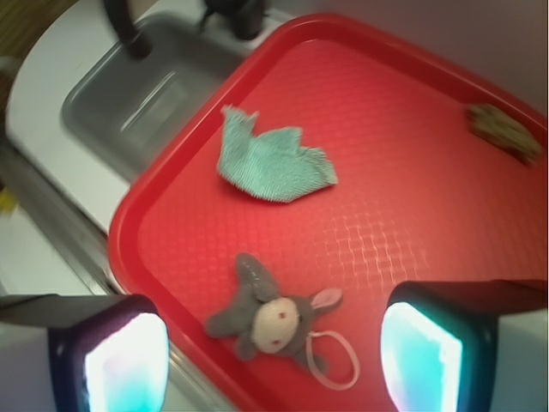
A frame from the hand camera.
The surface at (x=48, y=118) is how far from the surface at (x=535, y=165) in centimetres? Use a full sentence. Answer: The segment joining the surface at (x=535, y=165) and the surface at (x=48, y=118) has a length of 46.5 cm.
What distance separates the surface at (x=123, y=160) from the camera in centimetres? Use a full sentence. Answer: The distance between the lens and the surface at (x=123, y=160) is 26.2 cm.
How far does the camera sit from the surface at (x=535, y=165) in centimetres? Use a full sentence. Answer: In this image, the depth of the surface at (x=535, y=165) is roughly 20.5 cm.
